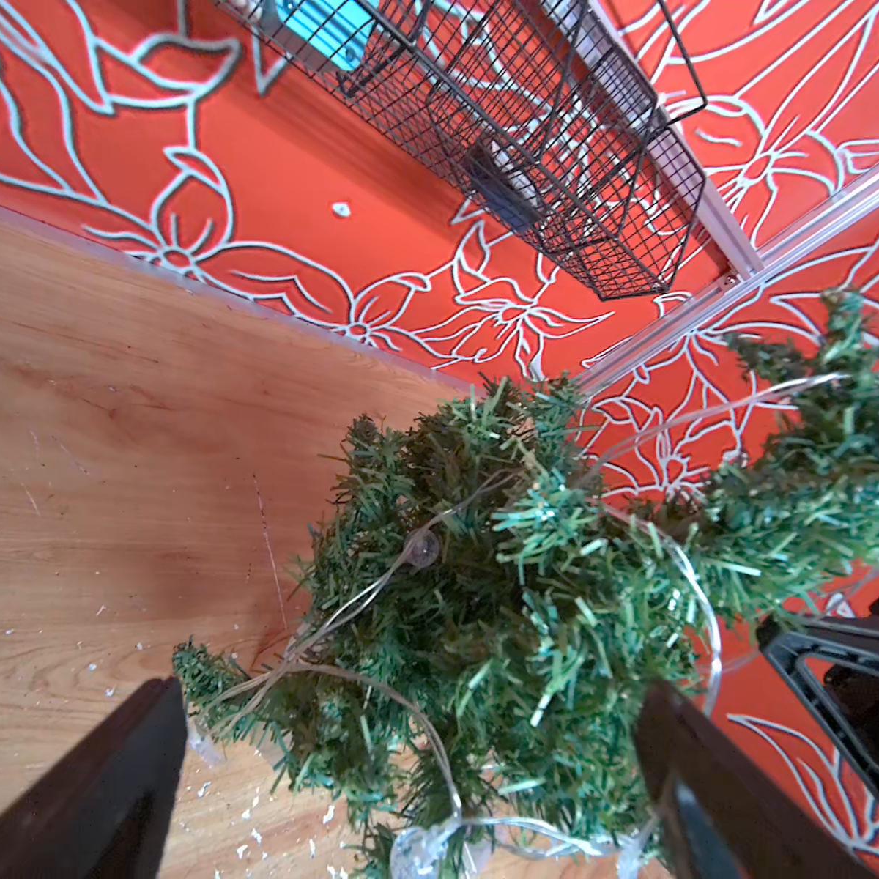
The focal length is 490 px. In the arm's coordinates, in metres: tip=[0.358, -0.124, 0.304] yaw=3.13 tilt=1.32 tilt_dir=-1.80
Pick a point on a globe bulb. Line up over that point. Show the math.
Globe bulb: pixel (423, 548)
Going straight down, the gripper lands at: (53, 852)
Gap right in the image ≈ 0.051 m
Gap up in the image ≈ 0.078 m
Image right, in the arm's axes = (cos(yaw), sin(yaw)) = (cos(3.13), sin(3.13)) = (-1.000, 0.012)
Image up, in the arm's axes = (-sin(yaw), cos(yaw)) = (-0.012, -1.000)
Move = gap right × image right + gap up × image up = 0.051 × (-1.000, 0.012) + 0.078 × (-0.012, -1.000) = (-0.052, -0.077) m
New position = tip + move = (0.358, -0.124) + (-0.052, -0.077) = (0.306, -0.201) m
Distance to move = √((-0.052)² + (-0.077)²) = 0.093 m
Already lined up (within 0.02 m)? 0.093 ≥ 0.02, so no
